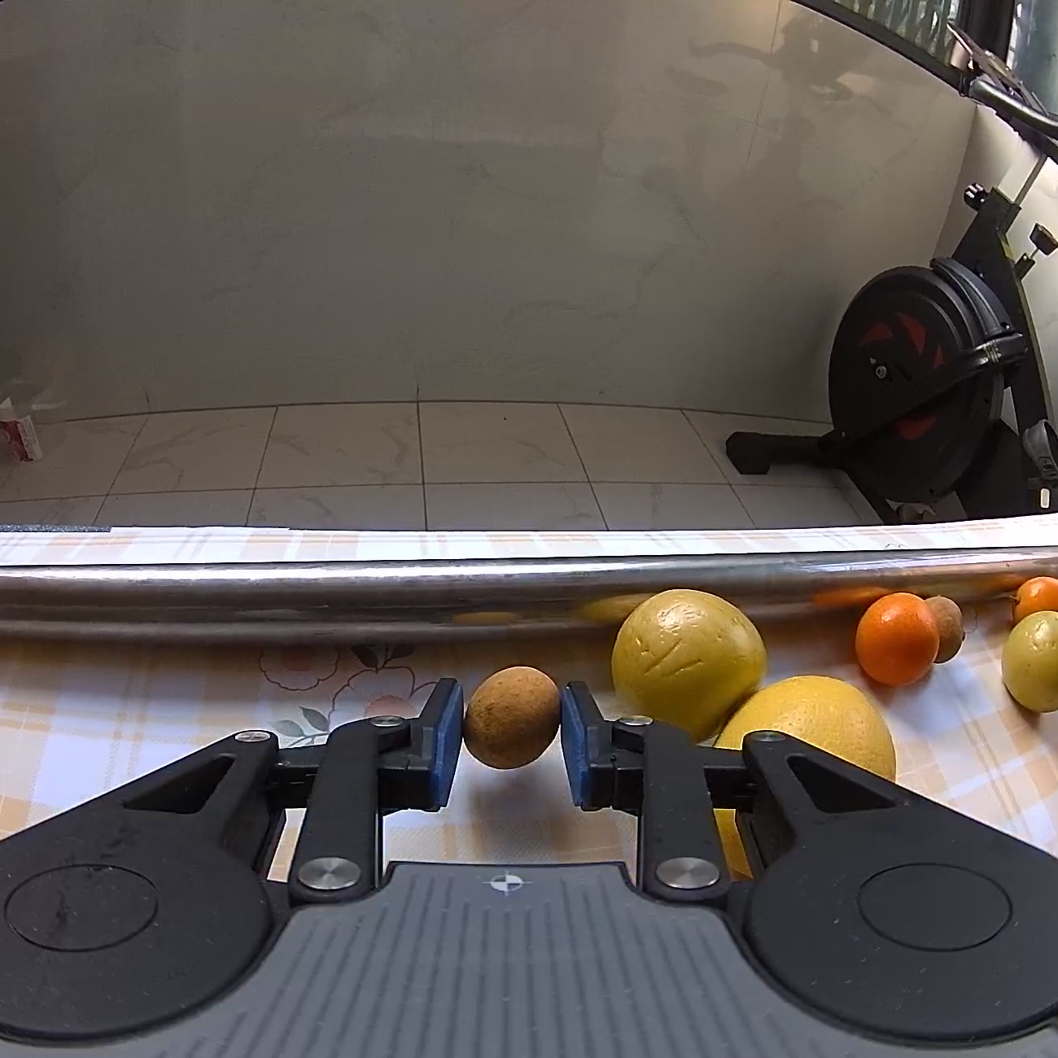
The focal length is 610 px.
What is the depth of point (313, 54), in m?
0.725
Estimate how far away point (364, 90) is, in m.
0.793
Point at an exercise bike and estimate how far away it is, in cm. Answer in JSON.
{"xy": [933, 347], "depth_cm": 87.3}
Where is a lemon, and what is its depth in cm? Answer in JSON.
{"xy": [688, 655], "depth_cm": 16.4}
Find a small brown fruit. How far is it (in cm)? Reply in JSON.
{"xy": [946, 611], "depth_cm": 20.9}
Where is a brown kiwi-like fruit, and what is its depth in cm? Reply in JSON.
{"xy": [512, 714], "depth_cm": 14.0}
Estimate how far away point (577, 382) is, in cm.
126.7
